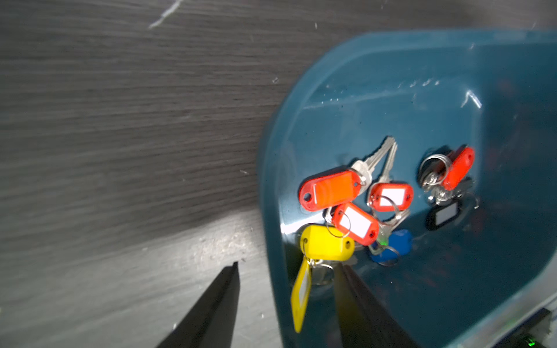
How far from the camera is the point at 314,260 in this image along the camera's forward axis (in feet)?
0.451

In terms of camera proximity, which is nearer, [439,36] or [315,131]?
[439,36]

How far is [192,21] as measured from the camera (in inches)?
3.91

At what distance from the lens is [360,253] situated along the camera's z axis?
6.30 inches

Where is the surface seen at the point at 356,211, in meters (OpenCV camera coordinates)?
(0.056, 0.029, 0.145)

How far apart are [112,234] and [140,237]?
1.3 cm

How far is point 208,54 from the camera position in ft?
0.341

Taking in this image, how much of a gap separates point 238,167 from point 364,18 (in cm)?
12.7

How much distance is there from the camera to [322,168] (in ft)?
0.445

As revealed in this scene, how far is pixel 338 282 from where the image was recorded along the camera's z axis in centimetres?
9.0

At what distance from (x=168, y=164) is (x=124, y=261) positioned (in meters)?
0.055

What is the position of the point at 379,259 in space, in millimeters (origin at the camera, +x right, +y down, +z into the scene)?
(81, 69, 160)

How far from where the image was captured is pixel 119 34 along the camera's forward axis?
90mm

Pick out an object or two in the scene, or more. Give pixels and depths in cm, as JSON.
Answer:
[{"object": "keys", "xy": [355, 207], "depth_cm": 14.5}, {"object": "storage box", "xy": [391, 90], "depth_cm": 14.5}, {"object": "bare tabletop", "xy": [120, 135], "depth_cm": 9.6}]

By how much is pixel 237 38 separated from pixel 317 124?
6.6 cm

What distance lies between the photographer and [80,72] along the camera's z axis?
0.087 meters

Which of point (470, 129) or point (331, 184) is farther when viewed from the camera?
point (470, 129)

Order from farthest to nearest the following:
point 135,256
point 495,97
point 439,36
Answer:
1. point 495,97
2. point 135,256
3. point 439,36
